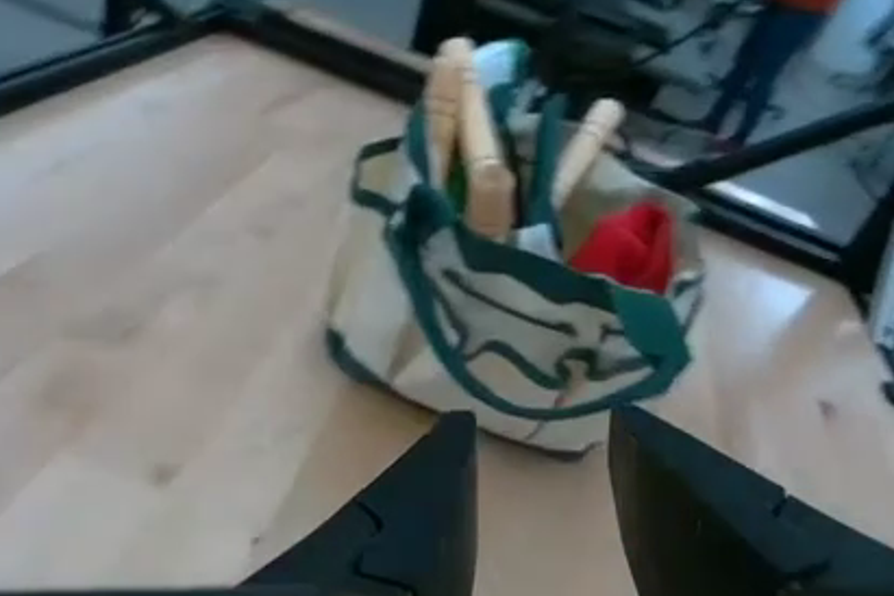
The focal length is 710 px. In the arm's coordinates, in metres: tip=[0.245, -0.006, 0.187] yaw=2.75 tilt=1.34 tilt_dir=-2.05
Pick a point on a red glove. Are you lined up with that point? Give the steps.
Red glove: at (625, 251)
Where the gripper would land if it went straight down: below the image
Error right in the image ≈ 0.086 m
Error up in the image ≈ 0.209 m
Image right, in the arm's axes = (cos(yaw), sin(yaw)) = (cos(2.75), sin(2.75)) = (-0.924, 0.382)
Image up, in the arm's axes = (-sin(yaw), cos(yaw)) = (-0.382, -0.924)
Move = error right × image right + error up × image up = 0.086 × (-0.924, 0.382) + 0.209 × (-0.382, -0.924) = (-0.159, -0.160) m
New position = tip + move = (0.245, -0.006) + (-0.159, -0.160) = (0.086, -0.166) m
Distance to move = √((-0.159)² + (-0.160)²) = 0.226 m
Lined up (within 0.02 m)? 0.226 ≥ 0.02, so no
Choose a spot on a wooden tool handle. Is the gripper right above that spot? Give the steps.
Wooden tool handle: at (605, 116)
Where the gripper would land if it went straight down: below the image
Error right in the image ≈ 0.079 m
Error up in the image ≈ 0.311 m
Image right, in the arm's axes = (cos(yaw), sin(yaw)) = (cos(2.75), sin(2.75)) = (-0.924, 0.382)
Image up, in the arm's axes = (-sin(yaw), cos(yaw)) = (-0.382, -0.924)
Move = error right × image right + error up × image up = 0.079 × (-0.924, 0.382) + 0.311 × (-0.382, -0.924) = (-0.192, -0.257) m
New position = tip + move = (0.245, -0.006) + (-0.192, -0.257) = (0.053, -0.263) m
Distance to move = √((-0.192)² + (-0.257)²) = 0.321 m
Lined up (within 0.02 m)? 0.321 ≥ 0.02, so no
